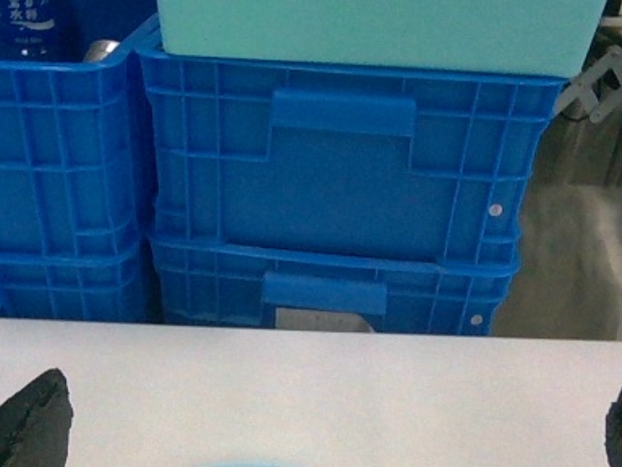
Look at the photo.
Which is closer: the surface at <519, 133>, the surface at <430, 317>? the surface at <519, 133>
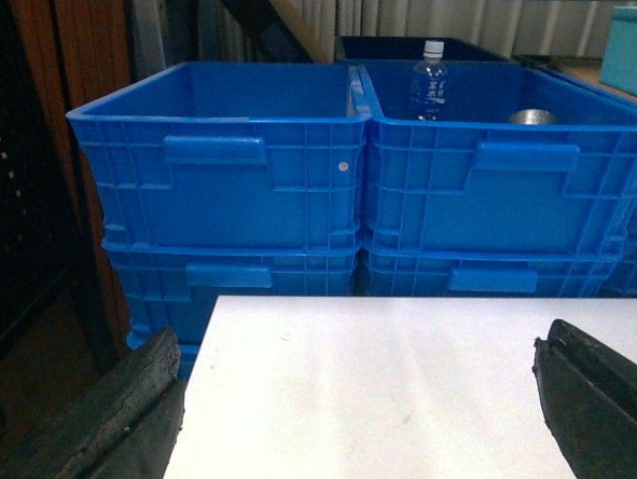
Which is closer: the surface at <217, 42>, the surface at <60, 159>? the surface at <60, 159>
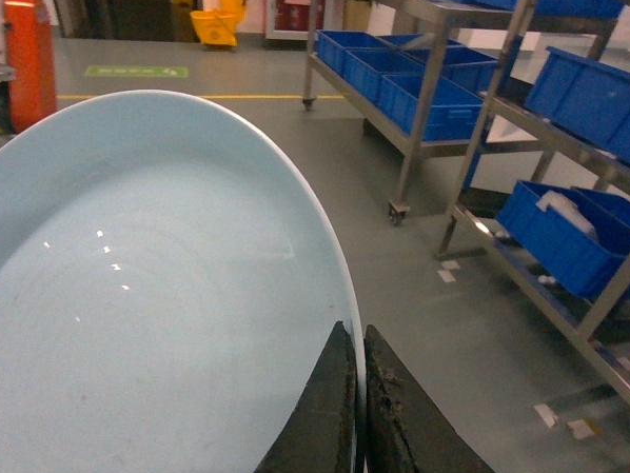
Which is closer: the surface at <579, 348>, the surface at <131, 255>? the surface at <131, 255>
